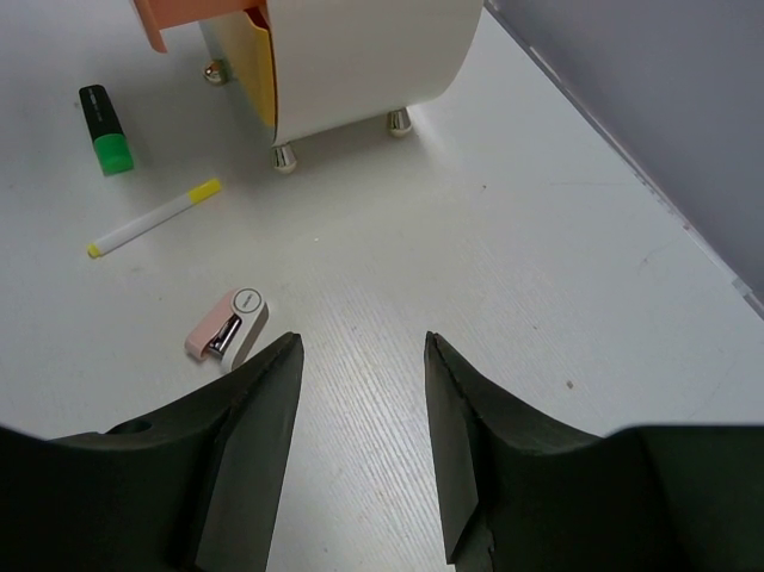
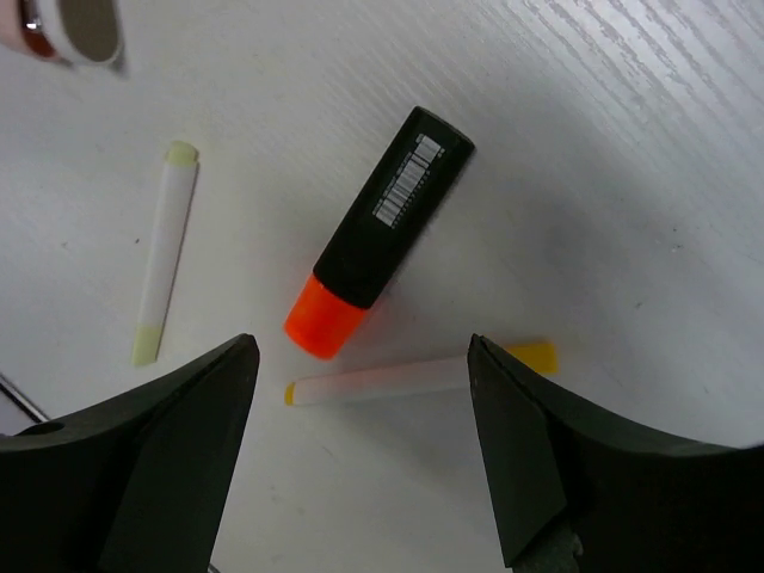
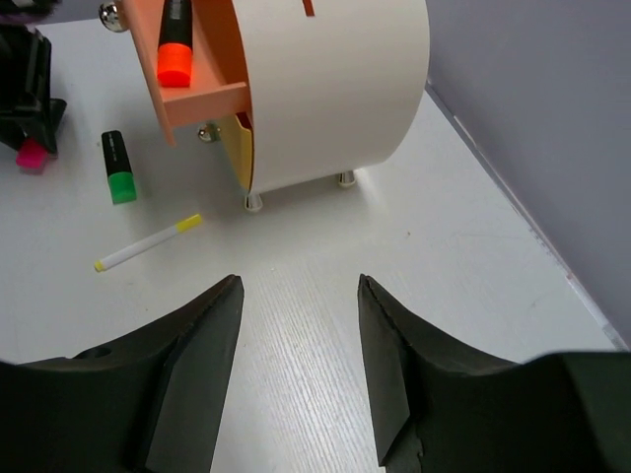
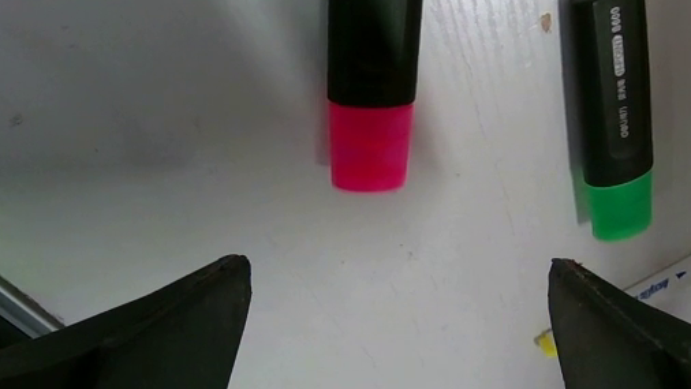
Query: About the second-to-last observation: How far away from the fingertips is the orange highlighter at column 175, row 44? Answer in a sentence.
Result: The gap between the jaw tips and the orange highlighter at column 175, row 44 is about 263 millimeters.
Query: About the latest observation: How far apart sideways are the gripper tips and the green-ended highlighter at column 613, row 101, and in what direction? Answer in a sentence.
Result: With respect to the gripper tips, the lateral displacement of the green-ended highlighter at column 613, row 101 is 73 millimeters right.
